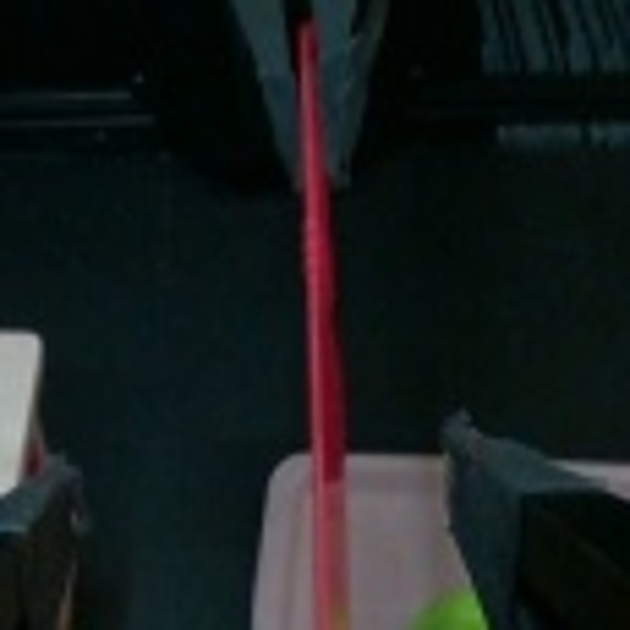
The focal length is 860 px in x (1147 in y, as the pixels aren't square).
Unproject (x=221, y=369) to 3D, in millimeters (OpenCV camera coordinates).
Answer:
(-57, 25, 516)

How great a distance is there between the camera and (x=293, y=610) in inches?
17.16

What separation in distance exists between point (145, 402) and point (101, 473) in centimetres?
4.4

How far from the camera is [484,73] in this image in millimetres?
698

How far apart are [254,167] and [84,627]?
0.27 m

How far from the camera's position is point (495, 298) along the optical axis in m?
0.57

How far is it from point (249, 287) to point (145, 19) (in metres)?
0.22

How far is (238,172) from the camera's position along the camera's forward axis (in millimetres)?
603

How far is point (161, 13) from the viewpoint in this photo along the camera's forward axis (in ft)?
2.11

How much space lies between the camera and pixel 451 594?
0.42 m

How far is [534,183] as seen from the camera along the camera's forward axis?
2.058 ft

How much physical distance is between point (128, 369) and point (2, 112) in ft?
0.68

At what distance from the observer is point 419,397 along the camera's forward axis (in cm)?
51.9

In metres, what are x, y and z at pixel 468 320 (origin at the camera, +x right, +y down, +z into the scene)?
(0.095, 0.003, 0.555)

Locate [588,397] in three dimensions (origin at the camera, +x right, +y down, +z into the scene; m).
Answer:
(0.162, 0.037, 0.531)

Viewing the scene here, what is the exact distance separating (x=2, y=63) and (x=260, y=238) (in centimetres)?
24.5

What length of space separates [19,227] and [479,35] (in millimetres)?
389

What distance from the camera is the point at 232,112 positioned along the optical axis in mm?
594
